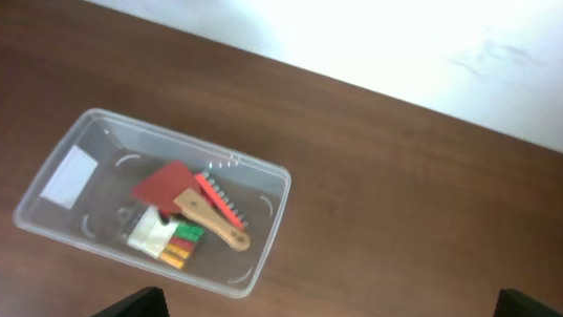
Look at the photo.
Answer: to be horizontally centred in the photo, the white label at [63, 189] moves right.
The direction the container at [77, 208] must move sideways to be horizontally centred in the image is right.
